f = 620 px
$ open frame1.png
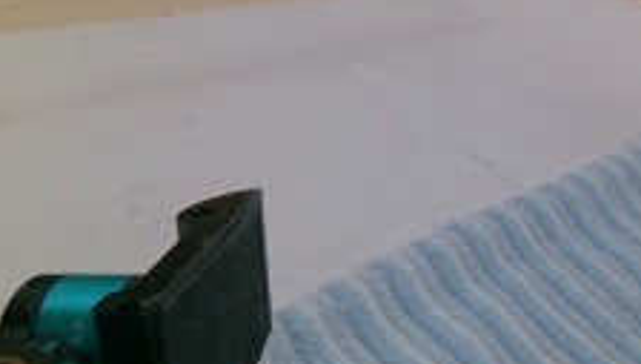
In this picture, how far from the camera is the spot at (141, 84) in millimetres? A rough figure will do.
297
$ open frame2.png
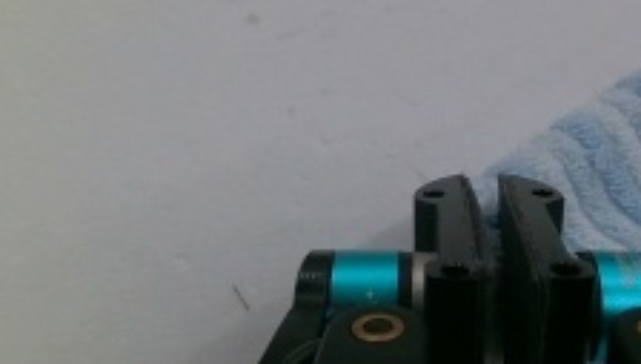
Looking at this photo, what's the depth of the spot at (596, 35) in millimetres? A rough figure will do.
150
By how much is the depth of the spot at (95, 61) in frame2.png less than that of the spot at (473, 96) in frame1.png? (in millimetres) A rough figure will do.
192
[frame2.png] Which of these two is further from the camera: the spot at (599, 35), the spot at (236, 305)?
spot at (599, 35)
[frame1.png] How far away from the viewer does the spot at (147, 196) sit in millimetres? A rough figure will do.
240
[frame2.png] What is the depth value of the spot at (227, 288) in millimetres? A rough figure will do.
115
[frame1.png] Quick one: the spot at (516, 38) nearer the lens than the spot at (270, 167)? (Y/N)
N.
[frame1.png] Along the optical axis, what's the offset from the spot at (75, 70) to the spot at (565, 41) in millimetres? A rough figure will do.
130
